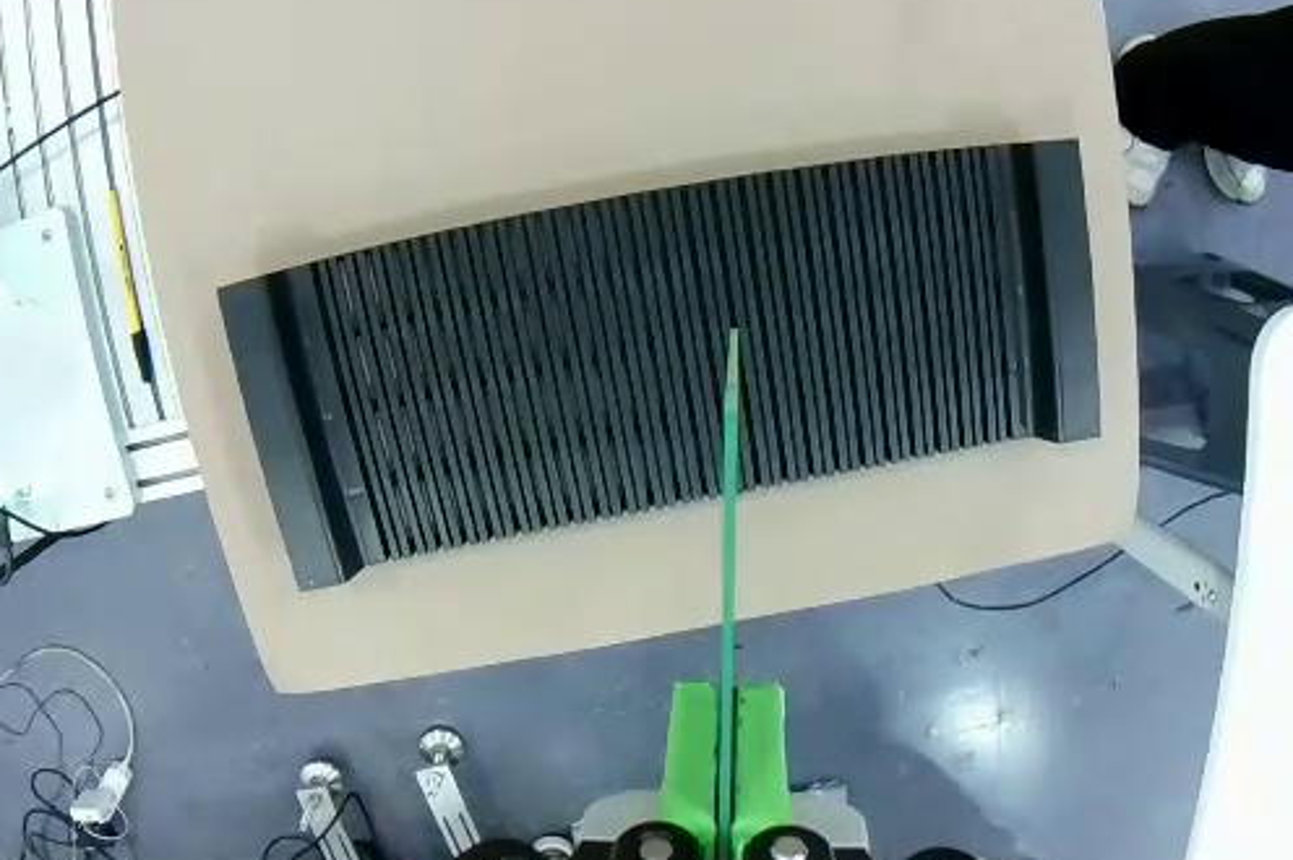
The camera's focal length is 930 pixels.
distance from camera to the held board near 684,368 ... 52 centimeters
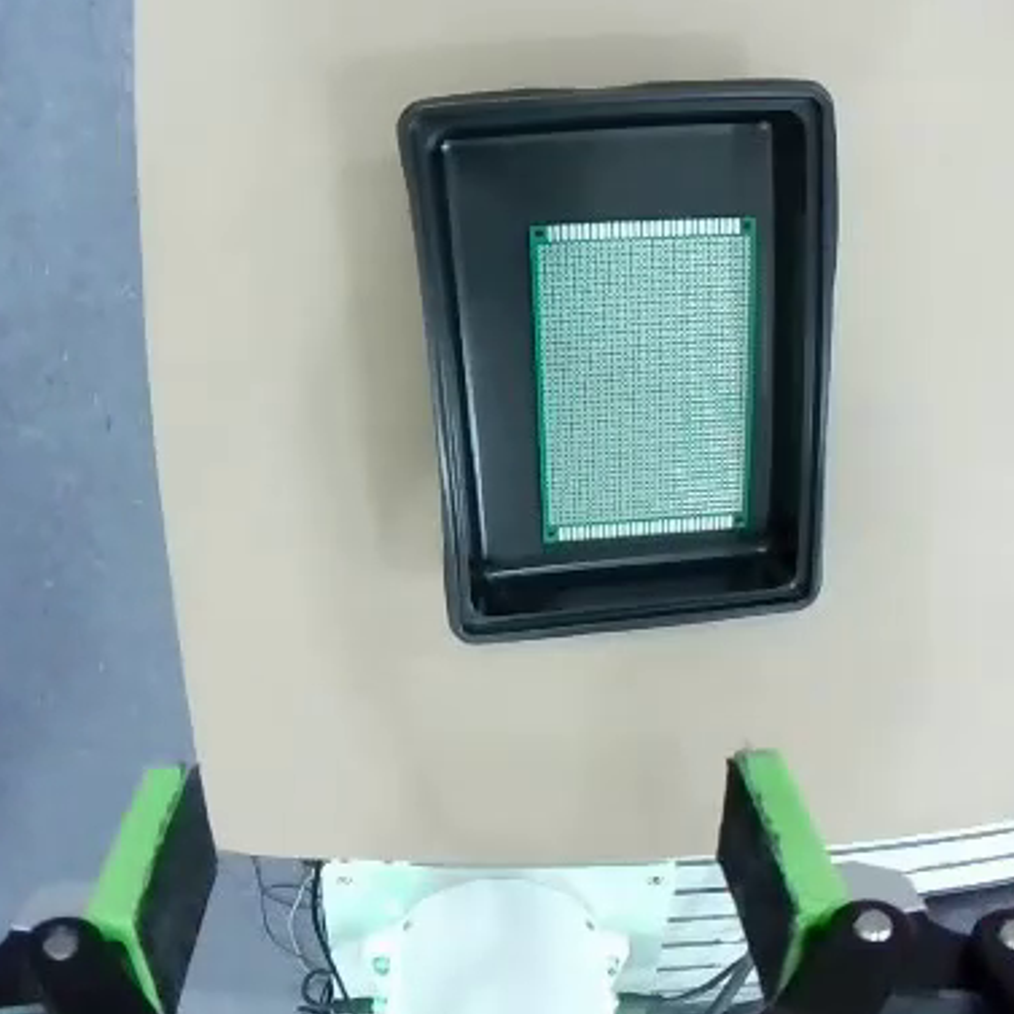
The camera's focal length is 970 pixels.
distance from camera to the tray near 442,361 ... 31 centimeters
